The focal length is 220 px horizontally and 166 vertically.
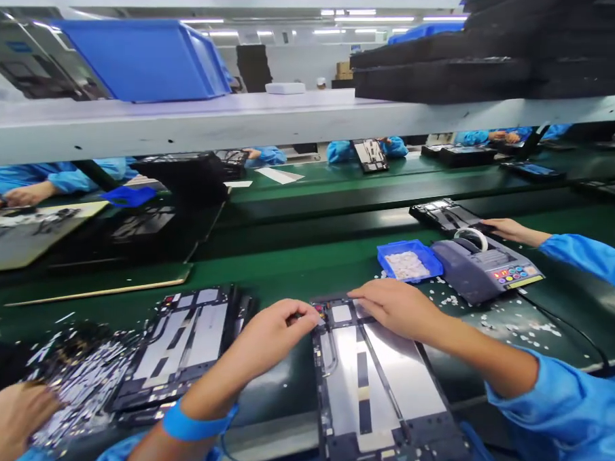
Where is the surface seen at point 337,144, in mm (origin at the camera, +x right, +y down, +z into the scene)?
(169, -633, 1203)

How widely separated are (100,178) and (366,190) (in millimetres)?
1139

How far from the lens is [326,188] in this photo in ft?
3.82

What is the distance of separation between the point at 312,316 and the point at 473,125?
17.85 inches

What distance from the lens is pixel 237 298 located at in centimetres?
50.2

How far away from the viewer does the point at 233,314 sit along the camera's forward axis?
47.1 cm

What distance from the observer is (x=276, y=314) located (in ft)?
0.93

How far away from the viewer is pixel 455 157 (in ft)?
3.48

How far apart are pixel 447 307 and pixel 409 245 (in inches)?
8.55

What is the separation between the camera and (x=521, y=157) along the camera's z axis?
1.03 metres

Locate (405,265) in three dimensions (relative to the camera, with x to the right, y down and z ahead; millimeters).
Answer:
(262, 126, 543)

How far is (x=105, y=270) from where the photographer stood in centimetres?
102.2

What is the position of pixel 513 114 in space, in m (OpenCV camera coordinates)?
(0.315, -0.236, 0.289)

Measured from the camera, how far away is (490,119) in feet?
0.97

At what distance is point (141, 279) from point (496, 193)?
1.71 m

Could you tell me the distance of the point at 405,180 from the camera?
1135 mm

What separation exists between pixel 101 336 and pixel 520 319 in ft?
2.95
